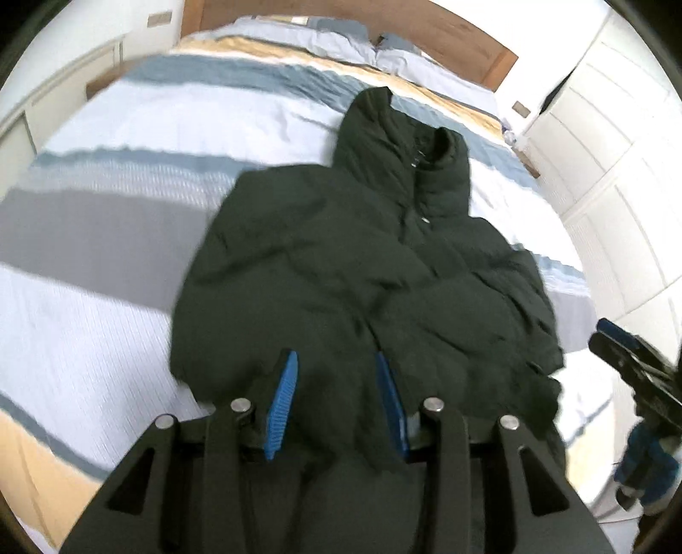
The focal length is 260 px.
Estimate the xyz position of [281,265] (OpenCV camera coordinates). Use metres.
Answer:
(-0.050, -0.019, 0.221)

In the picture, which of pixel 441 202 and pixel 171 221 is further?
pixel 441 202

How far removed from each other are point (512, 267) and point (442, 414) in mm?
362

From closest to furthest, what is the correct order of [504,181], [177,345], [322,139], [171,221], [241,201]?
[177,345] < [241,201] < [171,221] < [322,139] < [504,181]

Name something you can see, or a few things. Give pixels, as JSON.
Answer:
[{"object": "bed", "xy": [107, 239]}, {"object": "jacket", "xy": [362, 273]}]

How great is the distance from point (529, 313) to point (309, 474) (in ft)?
1.012

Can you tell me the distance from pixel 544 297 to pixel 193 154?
2.030ft

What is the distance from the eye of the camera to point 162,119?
0.356m

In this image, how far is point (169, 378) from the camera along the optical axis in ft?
0.674

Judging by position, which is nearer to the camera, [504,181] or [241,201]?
[241,201]

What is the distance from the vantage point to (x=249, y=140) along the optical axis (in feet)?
1.285

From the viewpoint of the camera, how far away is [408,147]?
0.363 meters

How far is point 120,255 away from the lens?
0.773ft

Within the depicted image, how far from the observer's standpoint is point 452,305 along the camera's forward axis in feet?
0.860

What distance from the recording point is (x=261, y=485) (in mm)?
154

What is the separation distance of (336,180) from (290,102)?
1.106ft

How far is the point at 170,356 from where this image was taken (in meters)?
0.197

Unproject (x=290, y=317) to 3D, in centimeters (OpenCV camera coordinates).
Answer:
(-3.8, 2.3, 20.1)
